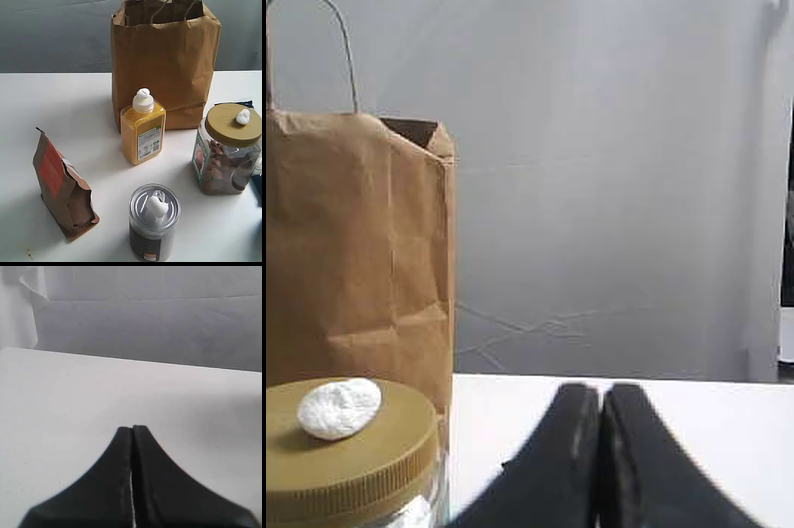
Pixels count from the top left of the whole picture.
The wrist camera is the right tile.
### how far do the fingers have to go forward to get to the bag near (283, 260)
around 30.0cm

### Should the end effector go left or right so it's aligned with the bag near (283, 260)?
left

